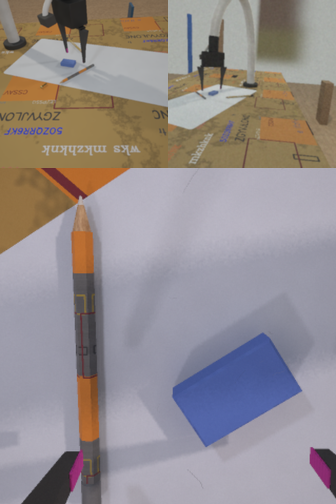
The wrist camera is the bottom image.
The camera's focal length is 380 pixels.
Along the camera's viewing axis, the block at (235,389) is 15 cm out.
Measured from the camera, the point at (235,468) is 17 cm away.
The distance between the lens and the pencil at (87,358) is 16 cm.
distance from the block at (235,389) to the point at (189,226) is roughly 7 cm
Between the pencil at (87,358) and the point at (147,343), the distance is 3 cm.
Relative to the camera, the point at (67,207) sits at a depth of 15 cm.
